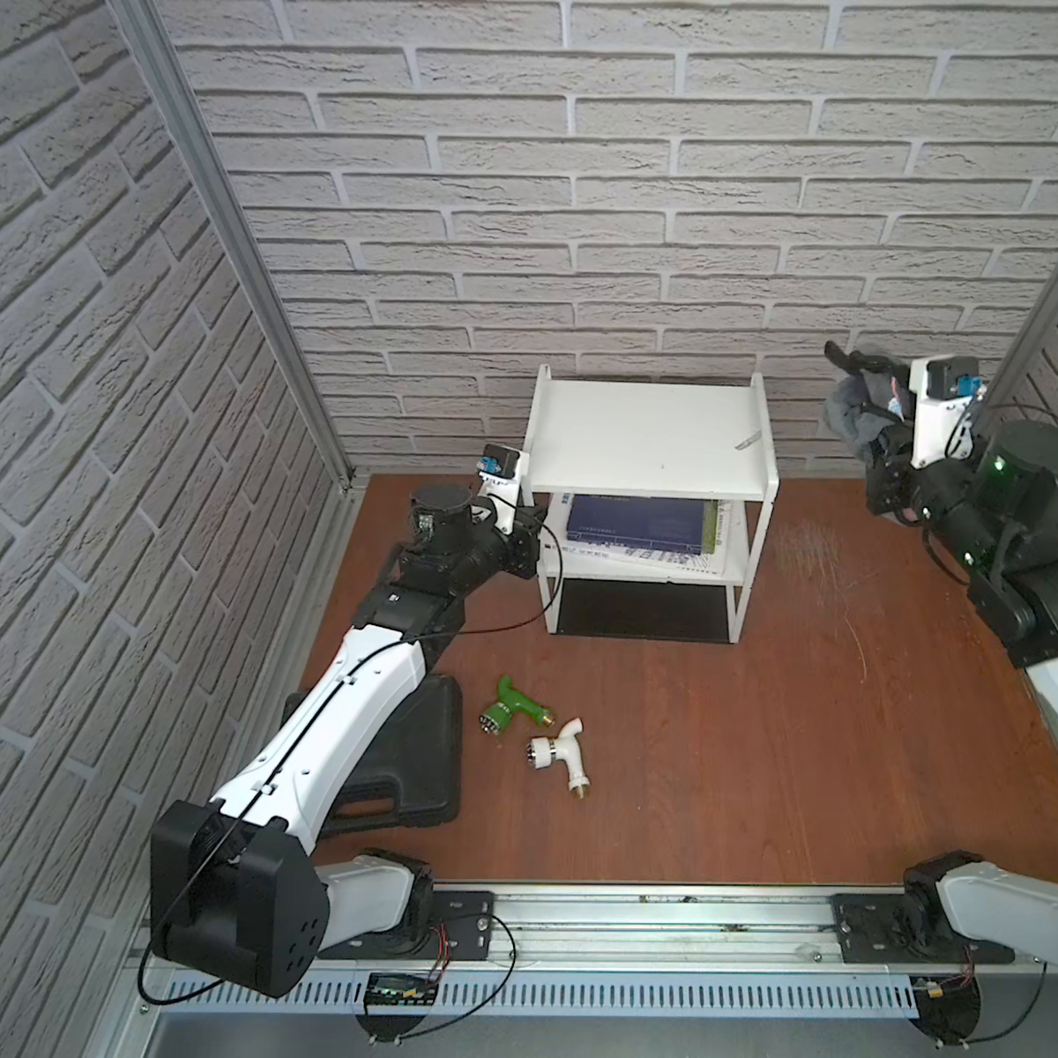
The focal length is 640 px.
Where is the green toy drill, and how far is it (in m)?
(496, 718), 0.886 m
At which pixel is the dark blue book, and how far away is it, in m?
(666, 524), 0.886 m
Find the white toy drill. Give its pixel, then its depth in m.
(563, 746), 0.872 m
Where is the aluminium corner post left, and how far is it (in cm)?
(146, 25), 70.6 cm
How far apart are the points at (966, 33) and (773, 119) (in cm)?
22.1
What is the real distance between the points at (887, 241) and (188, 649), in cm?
110.4
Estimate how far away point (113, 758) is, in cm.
70.3
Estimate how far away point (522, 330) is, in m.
1.030
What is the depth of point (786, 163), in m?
0.835
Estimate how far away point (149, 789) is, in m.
0.761
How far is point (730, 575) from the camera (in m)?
0.870
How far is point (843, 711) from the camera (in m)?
0.932
